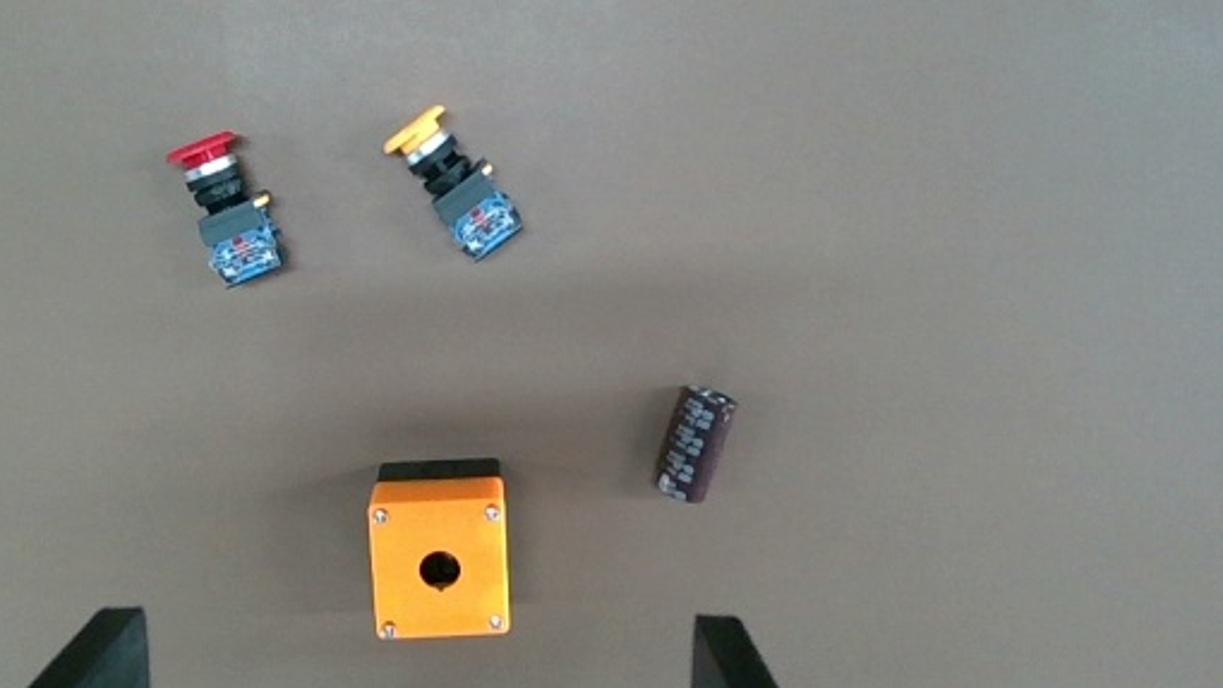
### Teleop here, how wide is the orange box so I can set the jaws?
I'd estimate 73 millimetres.

